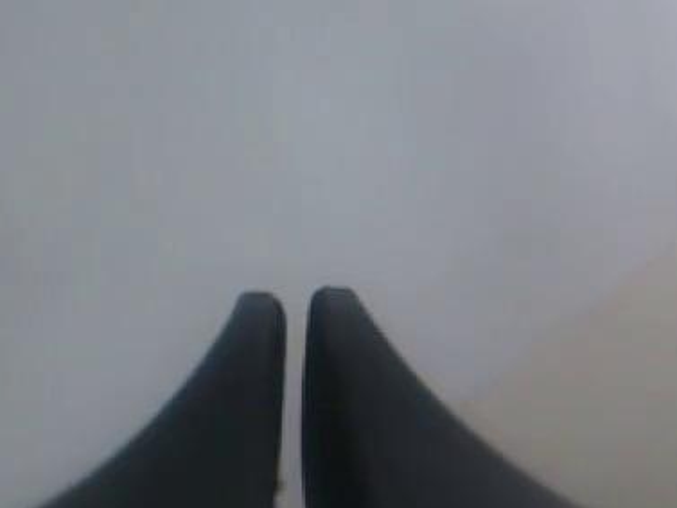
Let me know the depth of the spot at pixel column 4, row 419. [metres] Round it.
0.71
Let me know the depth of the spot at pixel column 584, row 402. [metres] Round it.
1.05
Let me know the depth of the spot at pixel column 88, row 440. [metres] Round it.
0.76
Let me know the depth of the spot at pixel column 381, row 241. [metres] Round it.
0.98
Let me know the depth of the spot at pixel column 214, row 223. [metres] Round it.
0.83
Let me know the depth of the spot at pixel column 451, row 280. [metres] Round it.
1.06
